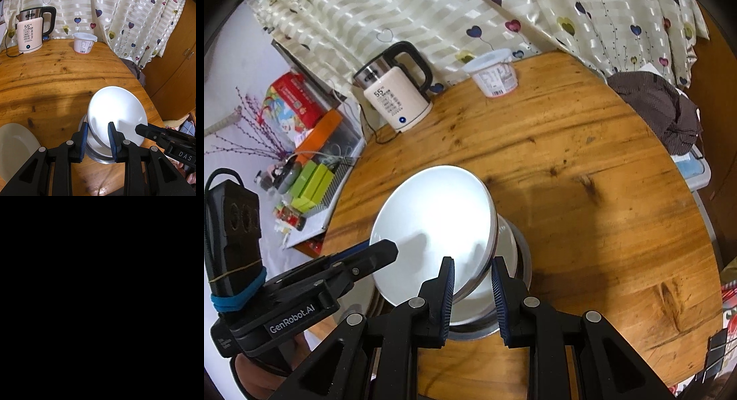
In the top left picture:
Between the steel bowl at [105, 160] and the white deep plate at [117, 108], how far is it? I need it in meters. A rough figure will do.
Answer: 0.10
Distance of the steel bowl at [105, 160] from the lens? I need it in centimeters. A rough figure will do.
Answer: 15
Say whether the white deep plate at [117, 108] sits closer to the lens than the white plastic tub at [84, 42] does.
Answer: yes
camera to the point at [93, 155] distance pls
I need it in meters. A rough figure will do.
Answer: 0.15
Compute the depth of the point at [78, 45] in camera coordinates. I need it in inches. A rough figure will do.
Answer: 15
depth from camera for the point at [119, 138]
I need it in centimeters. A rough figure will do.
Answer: 8
